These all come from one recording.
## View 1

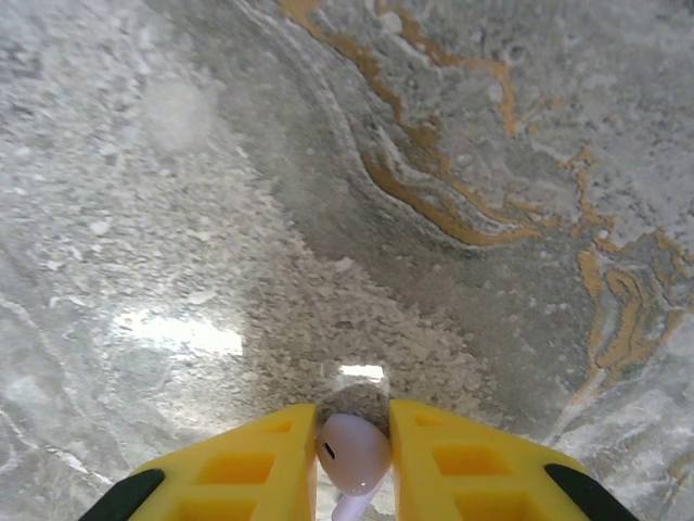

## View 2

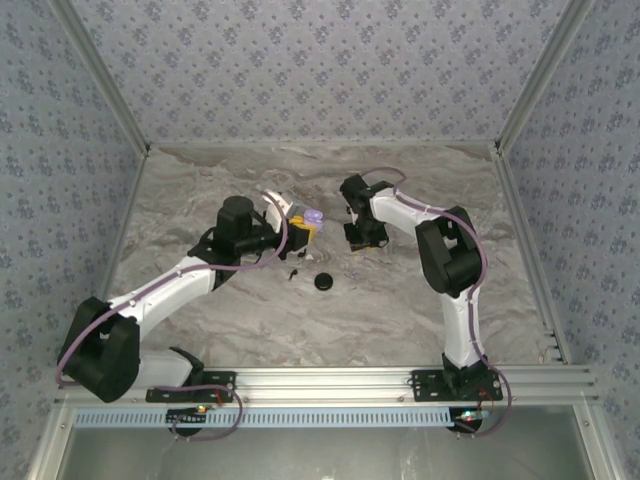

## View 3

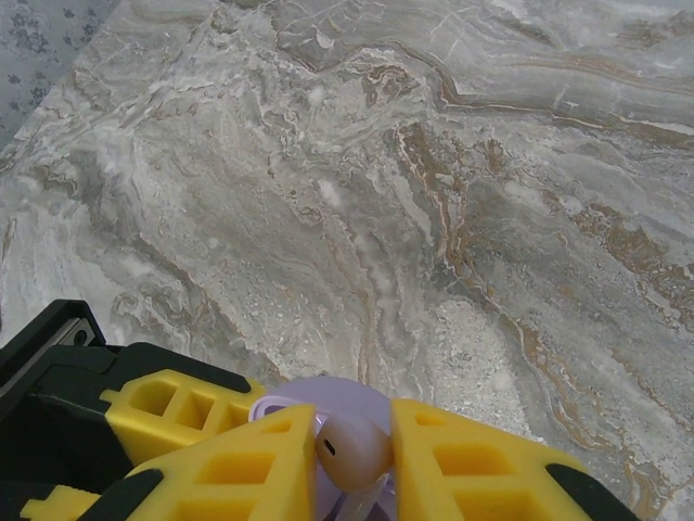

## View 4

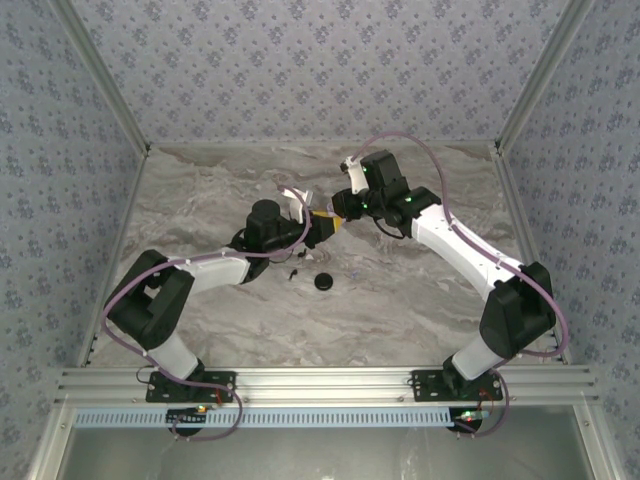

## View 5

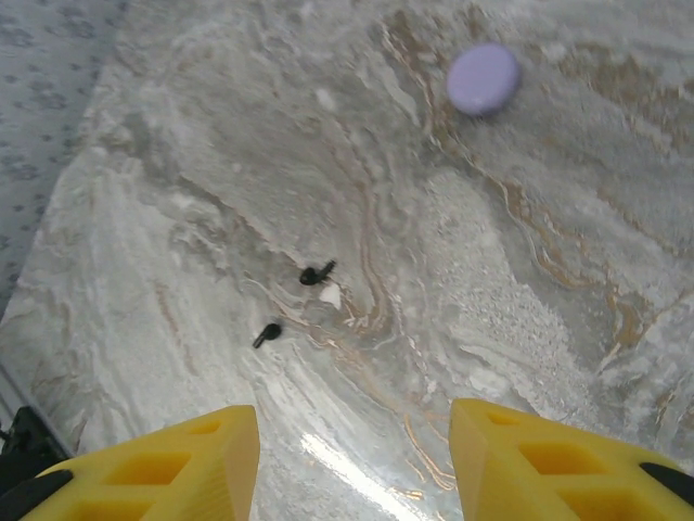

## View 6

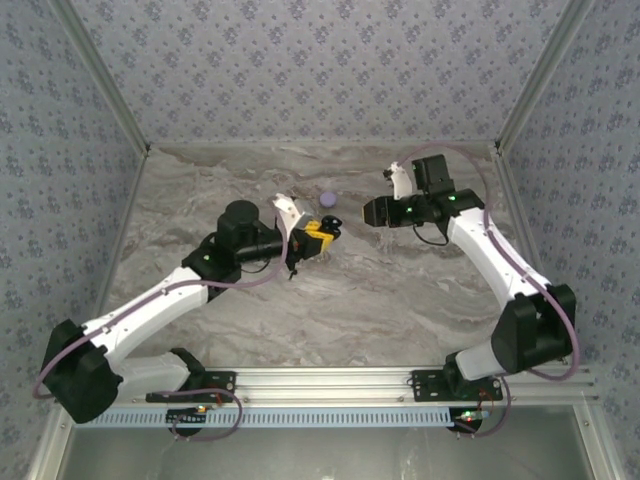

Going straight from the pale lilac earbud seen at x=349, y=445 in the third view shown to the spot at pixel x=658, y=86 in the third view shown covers 366 mm.
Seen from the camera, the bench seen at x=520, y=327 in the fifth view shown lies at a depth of 263 mm.
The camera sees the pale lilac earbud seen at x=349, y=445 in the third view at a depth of 86 mm.
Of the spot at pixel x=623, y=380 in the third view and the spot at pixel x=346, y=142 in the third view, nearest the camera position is the spot at pixel x=623, y=380 in the third view.
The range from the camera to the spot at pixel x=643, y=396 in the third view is 251 mm.
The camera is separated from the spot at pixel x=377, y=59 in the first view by 69 mm.
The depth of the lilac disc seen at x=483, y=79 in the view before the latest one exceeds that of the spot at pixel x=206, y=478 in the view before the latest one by 225 mm.
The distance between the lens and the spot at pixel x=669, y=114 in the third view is 305 mm.
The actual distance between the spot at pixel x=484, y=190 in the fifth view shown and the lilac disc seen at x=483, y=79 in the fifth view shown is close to 76 mm.
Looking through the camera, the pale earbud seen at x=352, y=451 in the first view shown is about 87 mm away.
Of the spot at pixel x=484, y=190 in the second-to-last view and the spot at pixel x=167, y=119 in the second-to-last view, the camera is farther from the spot at pixel x=167, y=119 in the second-to-last view.
